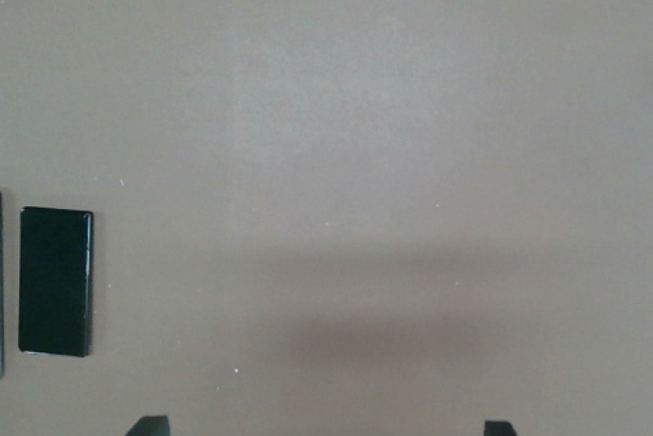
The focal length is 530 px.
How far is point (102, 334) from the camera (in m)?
0.57
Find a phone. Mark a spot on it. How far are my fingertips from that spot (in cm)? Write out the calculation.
Where the fingertips would meet: pixel (332, 432), depth: about 16.4 cm
Phone: pixel (57, 235), depth: about 55.4 cm
Ahead = object depth - fingertip depth = 55.4 - 16.4 = 39.0 cm
Right of the fingertips: about -31.5 cm
Down from the fingertips: about -6.3 cm
Distance = sqrt(ahead^2 + right^2 + down^2) = sqrt(39.0^2 + (-31.5)^2 + (-6.3)^2) = 50.5 cm
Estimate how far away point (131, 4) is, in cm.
53.1
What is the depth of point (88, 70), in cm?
53.8
